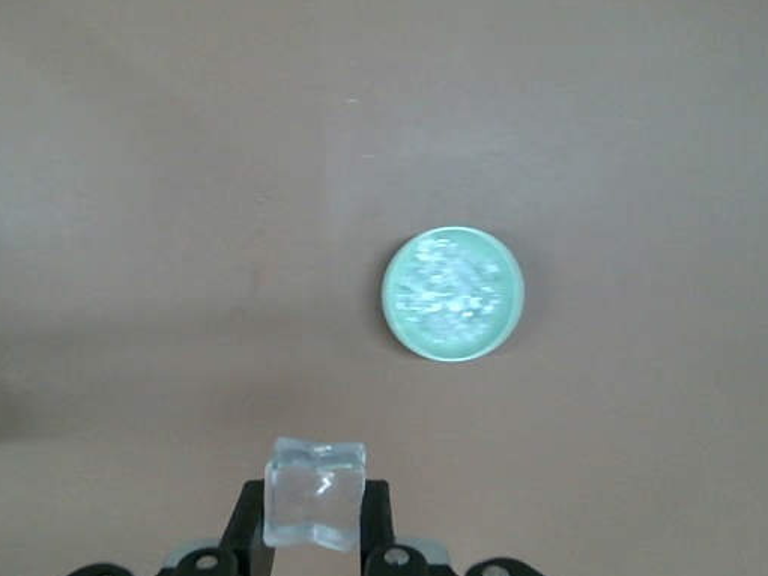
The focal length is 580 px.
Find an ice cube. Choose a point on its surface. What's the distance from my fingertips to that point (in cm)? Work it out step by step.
Where the fingertips would meet: pixel (315, 512), depth ≈ 16.4 cm
Ice cube: pixel (316, 495), depth ≈ 14.2 cm
Ahead = object depth - fingertip depth = 14.2 - 16.4 = -2.2 cm
Right of the fingertips ≈ 0.2 cm
Down from the fingertips ≈ -1.2 cm
Total distance = sqrt(ahead^2 + right^2 + down^2) = sqrt((-2.2)^2 + 0.2^2 + (-1.2)^2) = 2.5 cm
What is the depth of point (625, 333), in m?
0.632
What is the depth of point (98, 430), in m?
0.657
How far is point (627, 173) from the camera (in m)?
0.612
